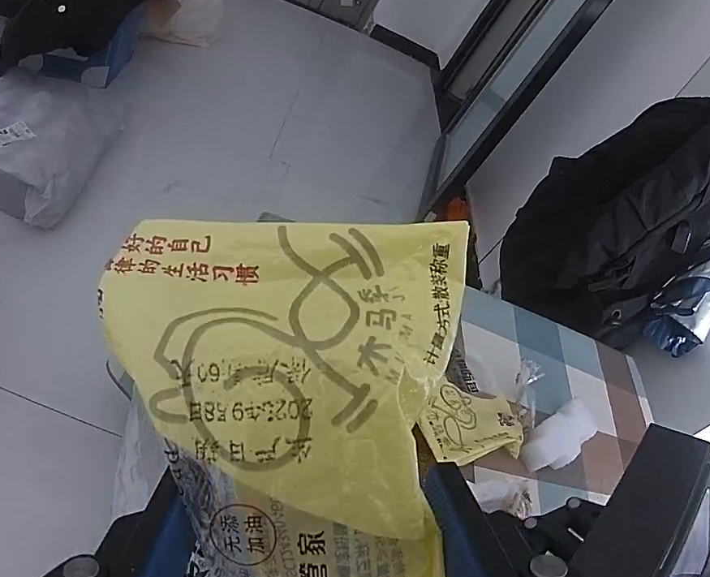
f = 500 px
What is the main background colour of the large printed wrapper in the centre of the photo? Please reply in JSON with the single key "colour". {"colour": "yellow"}
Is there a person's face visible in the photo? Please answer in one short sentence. No, there is no person's face visible in the photo.
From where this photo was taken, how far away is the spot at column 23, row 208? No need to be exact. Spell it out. seventy centimetres
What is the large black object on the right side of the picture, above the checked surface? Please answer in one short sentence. It is a black backpack.
